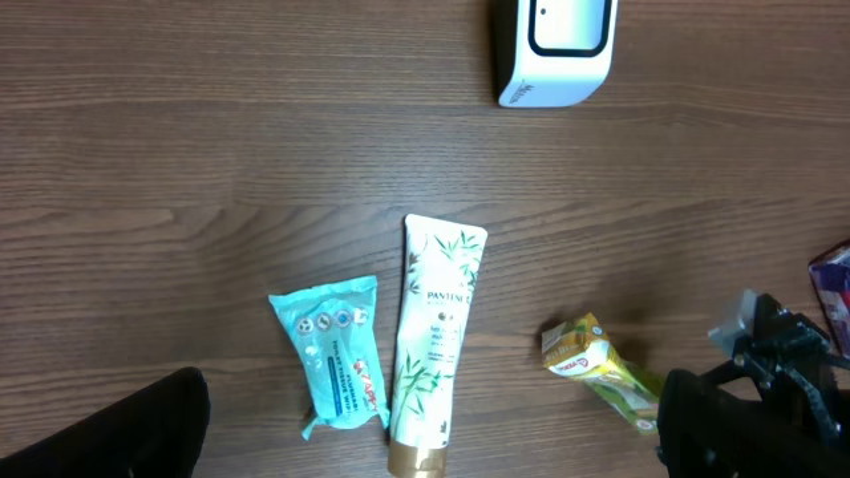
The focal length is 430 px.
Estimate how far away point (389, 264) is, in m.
0.383
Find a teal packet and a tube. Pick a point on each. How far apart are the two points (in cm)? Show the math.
Teal packet: at (326, 312), depth ≈ 34.4 cm
Tube: at (444, 243), depth ≈ 37.4 cm
Difference in the image plane ≈ 11.0 cm
Depth difference = 37.4 - 34.4 = 3.0 cm
Total distance = sqrt(difference in the image plane^2 + depth difference^2) = sqrt(11.0^2 + 3.0^2) = 11.4 cm
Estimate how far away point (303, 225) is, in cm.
36.9
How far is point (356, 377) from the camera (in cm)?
34.4
